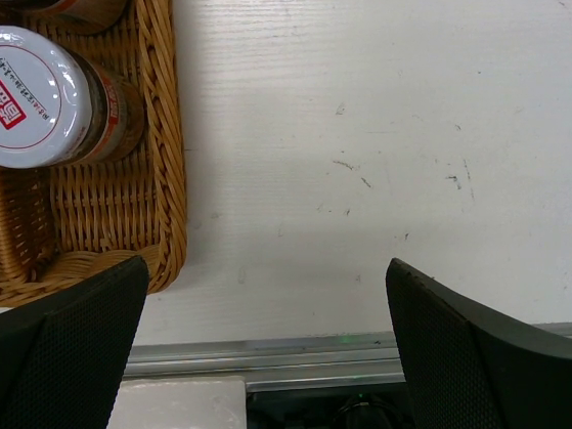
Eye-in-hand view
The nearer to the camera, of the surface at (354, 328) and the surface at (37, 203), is the surface at (37, 203).
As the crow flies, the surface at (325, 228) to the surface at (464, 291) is 12.9 cm.
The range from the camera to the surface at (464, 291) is 32.8 cm.
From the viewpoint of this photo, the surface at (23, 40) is 17.0 cm away.
